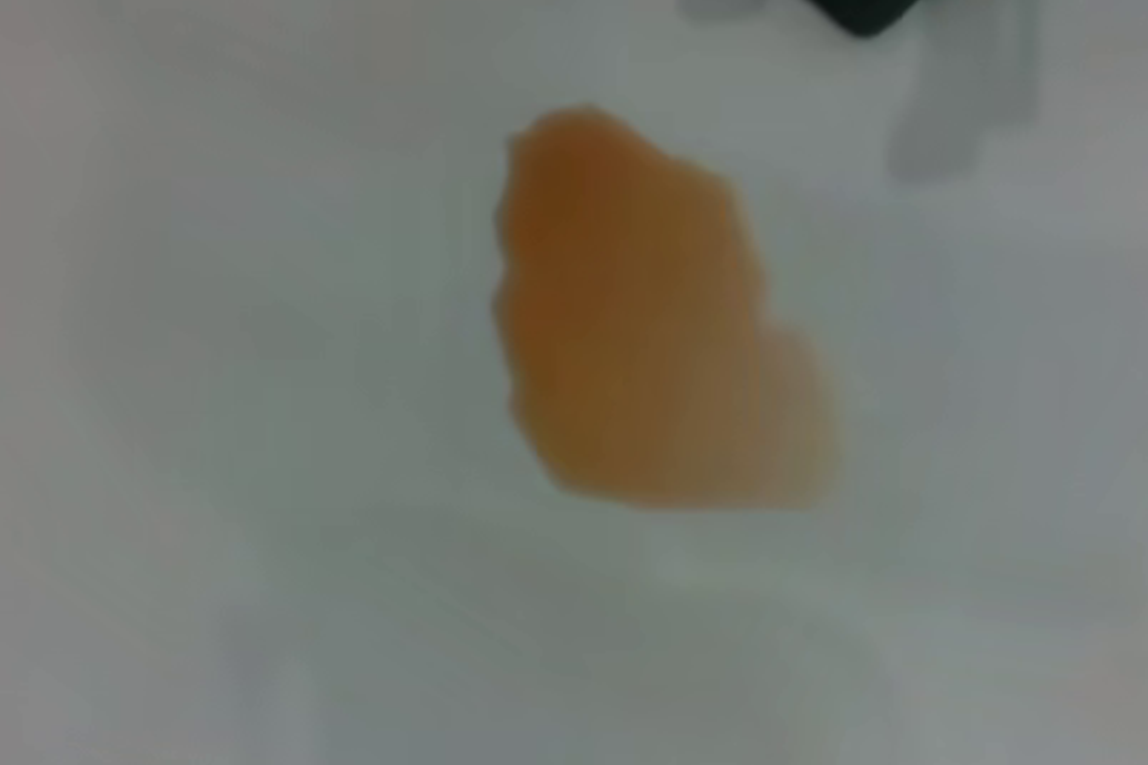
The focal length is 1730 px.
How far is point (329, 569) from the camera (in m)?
0.318
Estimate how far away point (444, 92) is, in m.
0.360
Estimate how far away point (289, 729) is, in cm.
30.6
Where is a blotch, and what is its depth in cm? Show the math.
Position in the image: (643, 355)
Endpoints: (495, 308), (766, 308)
Size in pixels = 766 − 495 = 271 px
Actual size ≈ 5.5 cm
Depth = focal length × actual size / size in pixels = 1730 × 5.5 / 271 = 35.1 cm
